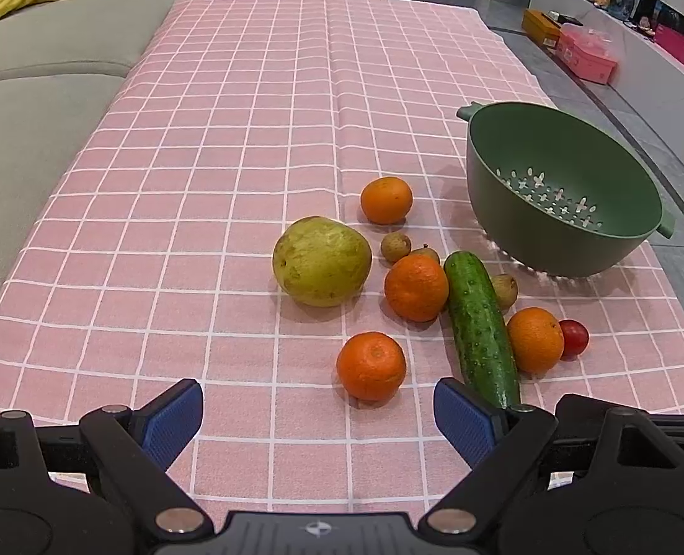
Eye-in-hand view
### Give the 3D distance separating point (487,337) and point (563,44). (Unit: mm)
2177 mm

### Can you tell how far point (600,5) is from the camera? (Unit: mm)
1783 mm

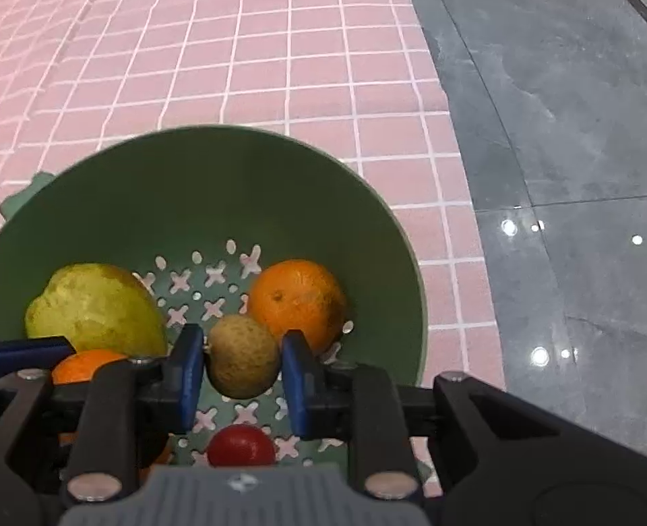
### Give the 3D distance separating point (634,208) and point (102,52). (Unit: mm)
855 mm

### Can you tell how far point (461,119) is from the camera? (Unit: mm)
905 mm

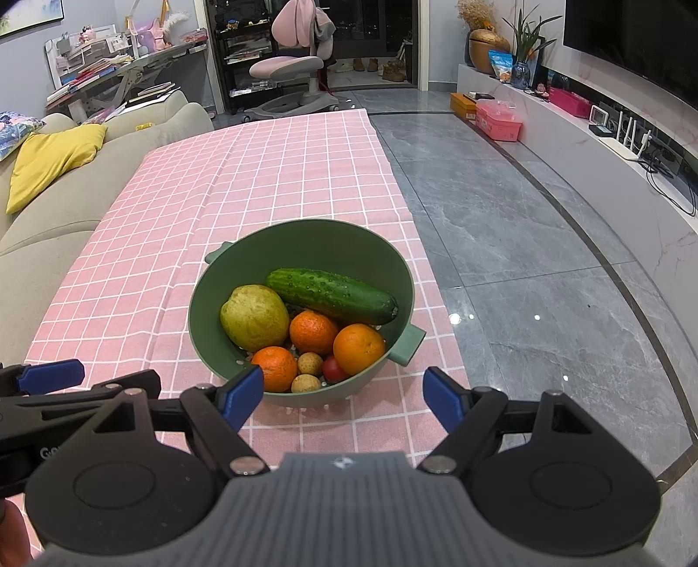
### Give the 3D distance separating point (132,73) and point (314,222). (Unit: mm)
1738 mm

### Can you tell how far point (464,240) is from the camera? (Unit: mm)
1046 mm

